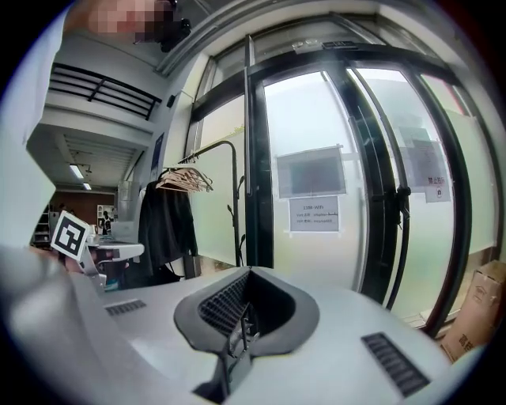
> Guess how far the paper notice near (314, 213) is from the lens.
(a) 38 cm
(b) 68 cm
b
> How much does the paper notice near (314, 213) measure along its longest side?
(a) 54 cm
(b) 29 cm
b
